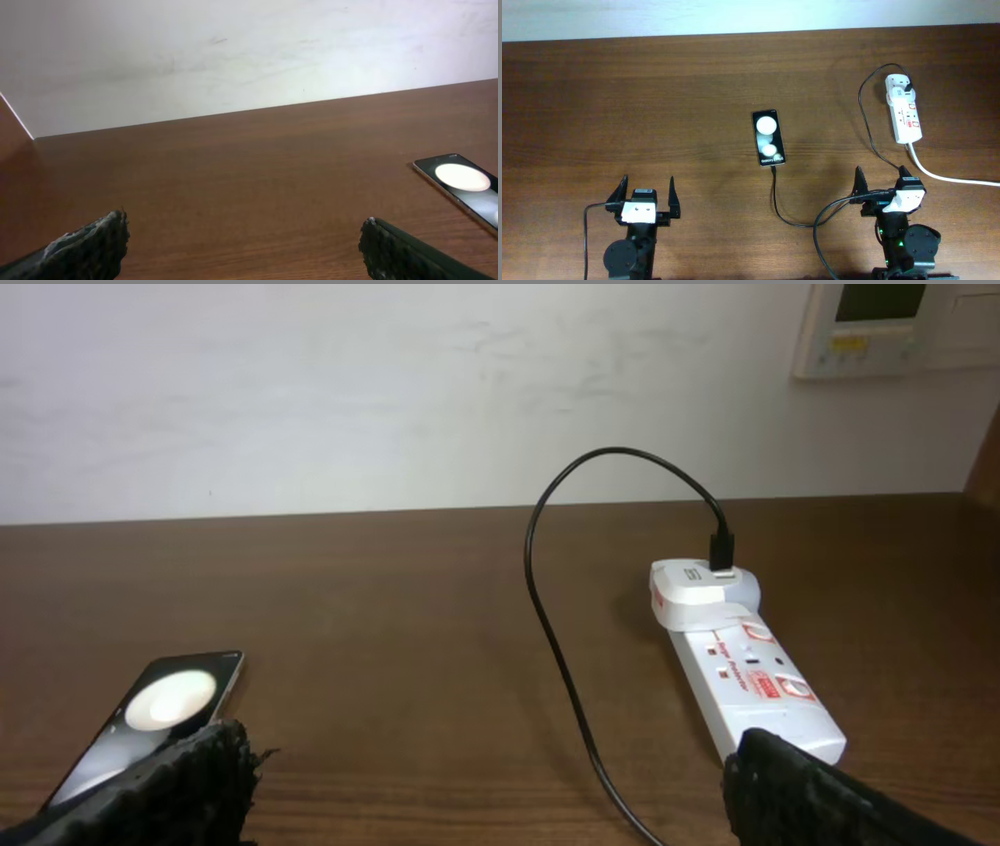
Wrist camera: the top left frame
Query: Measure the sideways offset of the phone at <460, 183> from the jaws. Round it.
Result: right: 27 cm
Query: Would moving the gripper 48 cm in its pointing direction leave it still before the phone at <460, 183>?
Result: no
